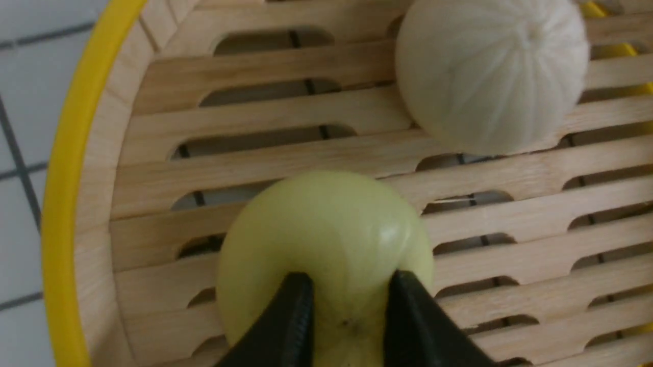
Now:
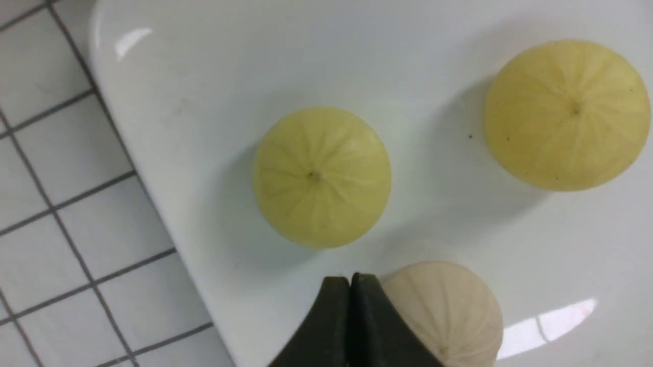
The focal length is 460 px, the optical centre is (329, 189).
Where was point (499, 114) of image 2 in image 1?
out of view
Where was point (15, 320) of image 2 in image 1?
out of view
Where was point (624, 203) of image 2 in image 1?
out of view
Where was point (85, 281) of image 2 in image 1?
out of view
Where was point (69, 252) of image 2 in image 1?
out of view
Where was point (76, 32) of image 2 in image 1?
out of view
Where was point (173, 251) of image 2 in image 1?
out of view
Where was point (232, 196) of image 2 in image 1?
out of view
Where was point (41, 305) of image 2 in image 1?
out of view
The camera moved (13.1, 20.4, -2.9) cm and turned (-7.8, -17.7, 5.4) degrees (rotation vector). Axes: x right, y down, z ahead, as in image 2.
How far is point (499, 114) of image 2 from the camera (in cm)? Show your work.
Match in image 1: out of view, so can't triangulate
Estimated depth ≈ 17.1 cm
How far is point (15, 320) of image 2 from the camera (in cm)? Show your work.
Match in image 1: out of view, so can't triangulate
Estimated depth ≈ 23.8 cm
